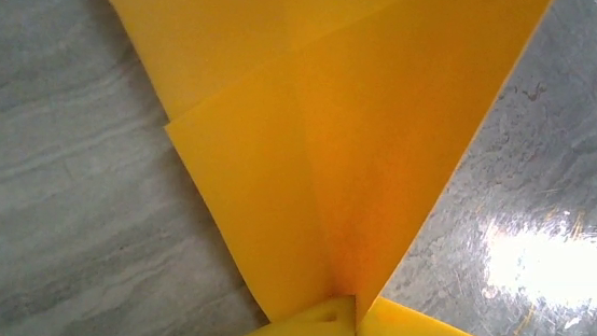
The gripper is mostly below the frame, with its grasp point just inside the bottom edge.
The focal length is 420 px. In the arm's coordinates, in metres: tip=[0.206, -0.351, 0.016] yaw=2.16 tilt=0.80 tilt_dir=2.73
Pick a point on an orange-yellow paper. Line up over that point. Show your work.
Orange-yellow paper: pixel (328, 47)
Where the gripper would land: (343, 315)
Gap right in the picture ≈ -0.007 m
Gap up in the picture ≈ 0.059 m
Picture right, in the arm's axes = (cos(yaw), sin(yaw)) = (cos(2.16), sin(2.16)) = (-0.556, 0.831)
Picture up, in the arm's axes = (-sin(yaw), cos(yaw)) = (-0.831, -0.556)
Move = gap right · picture right + gap up · picture up = -0.007 · (-0.556, 0.831) + 0.059 · (-0.831, -0.556) = (-0.045, -0.039) m
New position = tip + move = (0.206, -0.351) + (-0.045, -0.039) = (0.161, -0.390) m
Distance to move = √((-0.045)² + (-0.039)²) = 0.060 m
Lined up before moving (within 0.02 m)? 0.060 ≥ 0.02, so no
